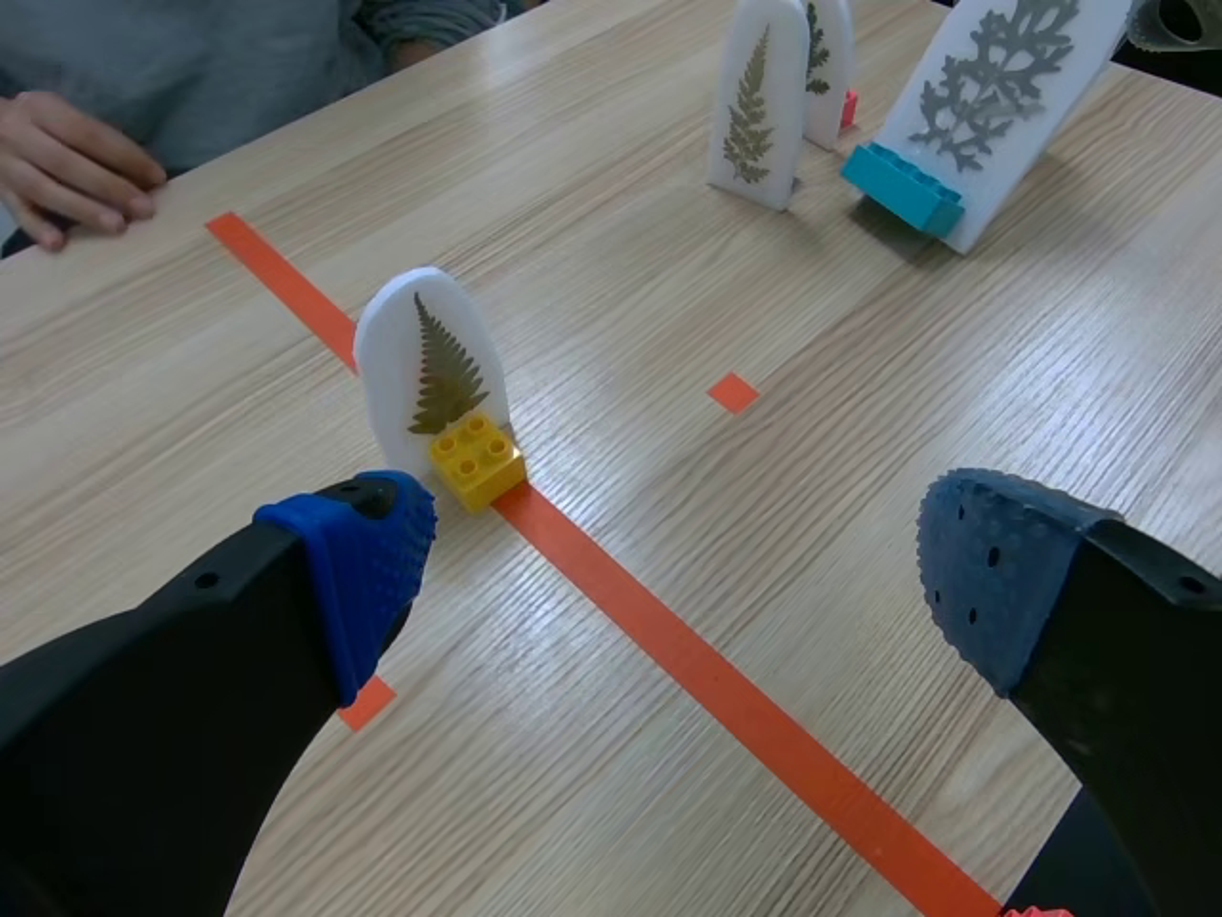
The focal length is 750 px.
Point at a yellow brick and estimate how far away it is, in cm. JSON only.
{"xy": [478, 459], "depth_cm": 33.1}
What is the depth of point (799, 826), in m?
0.260
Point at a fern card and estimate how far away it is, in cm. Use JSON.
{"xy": [760, 85], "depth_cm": 40.7}
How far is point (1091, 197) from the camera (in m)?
0.448
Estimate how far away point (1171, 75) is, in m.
0.531
